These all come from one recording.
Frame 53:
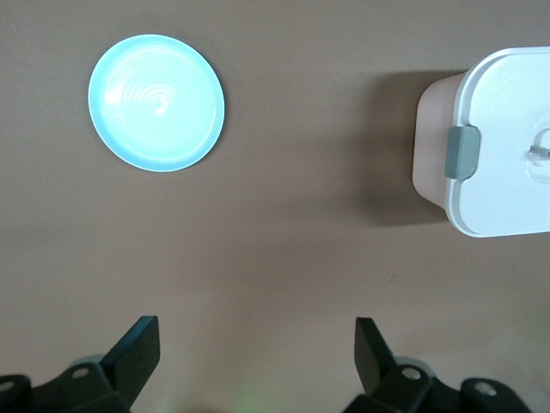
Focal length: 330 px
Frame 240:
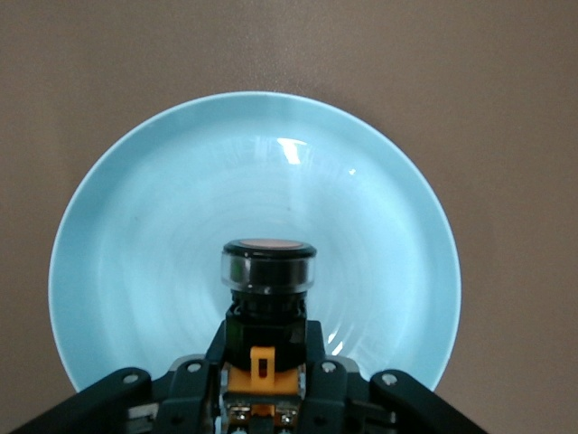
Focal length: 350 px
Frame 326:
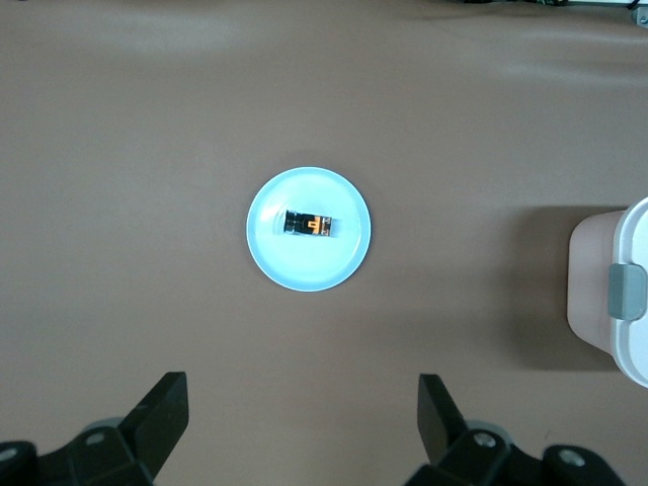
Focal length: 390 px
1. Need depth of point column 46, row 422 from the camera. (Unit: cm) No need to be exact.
About 61 centimetres.
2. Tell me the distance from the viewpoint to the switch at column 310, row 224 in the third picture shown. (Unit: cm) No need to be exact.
I'd estimate 57 centimetres.
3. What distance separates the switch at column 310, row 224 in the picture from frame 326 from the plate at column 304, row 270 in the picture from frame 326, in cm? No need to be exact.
About 8 centimetres.
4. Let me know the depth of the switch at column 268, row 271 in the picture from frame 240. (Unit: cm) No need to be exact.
Approximately 12 centimetres.
